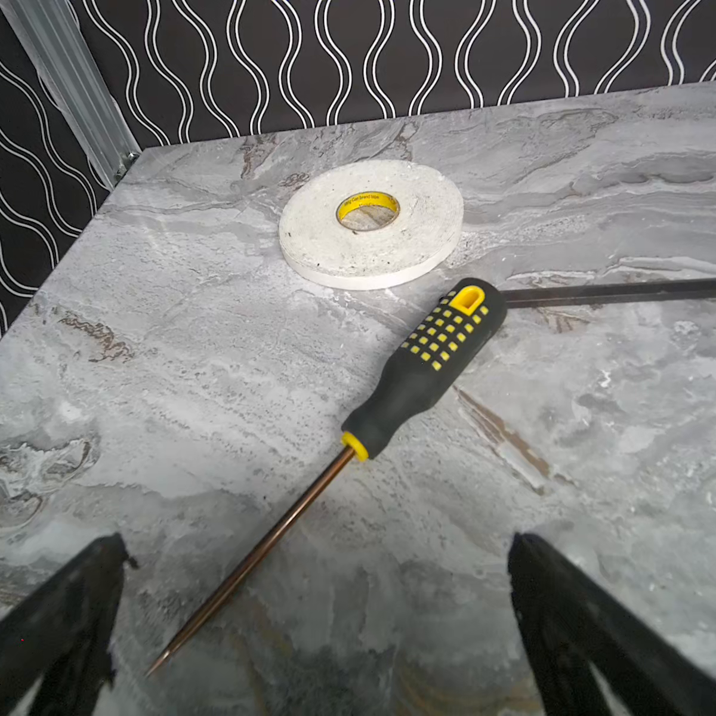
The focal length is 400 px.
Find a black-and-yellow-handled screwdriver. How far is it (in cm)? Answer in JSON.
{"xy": [454, 332], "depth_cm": 16.8}
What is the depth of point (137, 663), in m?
0.14
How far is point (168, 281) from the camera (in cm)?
26.3
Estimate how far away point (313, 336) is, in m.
0.21
